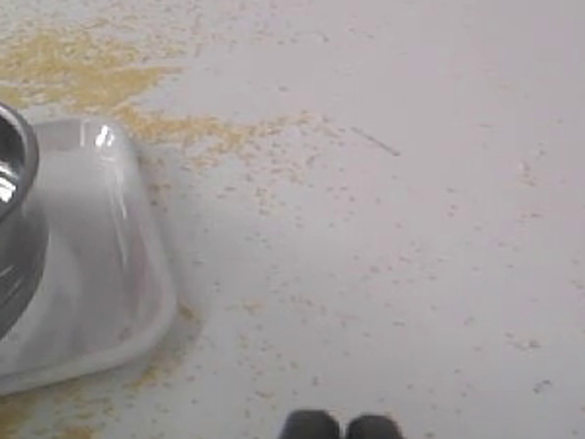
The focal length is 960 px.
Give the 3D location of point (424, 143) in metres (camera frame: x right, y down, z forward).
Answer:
(0.067, -0.039, 0.490)

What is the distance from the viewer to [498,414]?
338mm

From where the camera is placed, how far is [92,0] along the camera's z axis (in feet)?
2.169

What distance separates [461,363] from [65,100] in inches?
11.64

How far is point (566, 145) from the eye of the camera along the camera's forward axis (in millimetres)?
478

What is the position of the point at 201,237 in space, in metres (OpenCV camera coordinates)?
(-0.041, 0.008, 0.437)

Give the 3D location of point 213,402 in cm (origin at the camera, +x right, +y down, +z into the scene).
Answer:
(-2.9, 6.7, 35.2)

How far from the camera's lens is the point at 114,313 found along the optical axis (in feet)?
1.294

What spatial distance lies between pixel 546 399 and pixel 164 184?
218 millimetres

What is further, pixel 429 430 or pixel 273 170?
pixel 273 170

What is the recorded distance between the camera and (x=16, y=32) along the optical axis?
62.7 centimetres

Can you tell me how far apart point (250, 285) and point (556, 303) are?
0.126 metres

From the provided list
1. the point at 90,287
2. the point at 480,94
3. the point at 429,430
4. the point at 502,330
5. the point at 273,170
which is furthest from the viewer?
the point at 480,94

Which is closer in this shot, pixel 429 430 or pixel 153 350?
pixel 429 430

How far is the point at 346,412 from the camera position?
1.126 feet

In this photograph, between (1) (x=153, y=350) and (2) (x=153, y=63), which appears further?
(2) (x=153, y=63)

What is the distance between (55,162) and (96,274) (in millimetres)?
96

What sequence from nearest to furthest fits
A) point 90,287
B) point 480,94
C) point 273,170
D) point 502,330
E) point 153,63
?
point 502,330 < point 90,287 < point 273,170 < point 480,94 < point 153,63

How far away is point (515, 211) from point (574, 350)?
92mm

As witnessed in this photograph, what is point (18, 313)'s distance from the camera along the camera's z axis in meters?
0.374

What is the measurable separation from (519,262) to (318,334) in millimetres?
95

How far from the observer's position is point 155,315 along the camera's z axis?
0.390 m

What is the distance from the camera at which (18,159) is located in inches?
16.39
